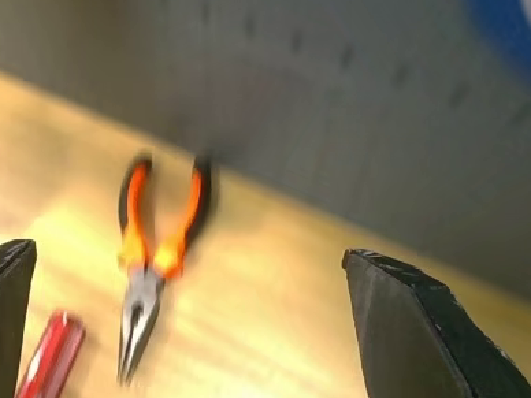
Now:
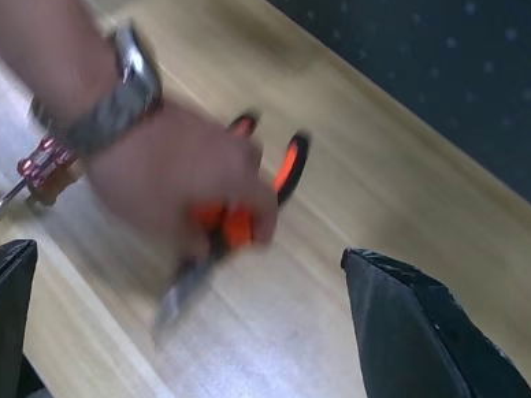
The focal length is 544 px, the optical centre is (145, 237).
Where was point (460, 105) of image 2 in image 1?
[441, 226]
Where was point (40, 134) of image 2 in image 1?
hidden
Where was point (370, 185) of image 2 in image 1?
hidden
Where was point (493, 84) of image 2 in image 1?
[474, 208]
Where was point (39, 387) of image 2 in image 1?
out of view
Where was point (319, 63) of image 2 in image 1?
[275, 205]
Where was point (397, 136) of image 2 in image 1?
hidden
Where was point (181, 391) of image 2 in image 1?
out of view
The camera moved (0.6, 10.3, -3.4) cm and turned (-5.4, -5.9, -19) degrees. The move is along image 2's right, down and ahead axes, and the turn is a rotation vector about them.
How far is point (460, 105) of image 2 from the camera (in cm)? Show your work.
In image 1: (441, 226)
Lens distortion: small
Without the rotation = (441, 226) rotated by (5.4, 5.9, 19) degrees = (511, 286)
Shift in y = 286 - 105 = 181 px
Pixels from centre = 286 - 237 = 49 px
Depth = (focal length × move down - pixels from centre × move ahead) / shift = (544 × 10.3 - 49 × (-3.4)) / 181 = (5603.2 - (-166.6)) / 181 = 5769.8 / 181 = 31.9 cm
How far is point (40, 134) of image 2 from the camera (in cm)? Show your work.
In image 1: hidden, so can't triangulate
Estimated depth ≈ 38.1 cm
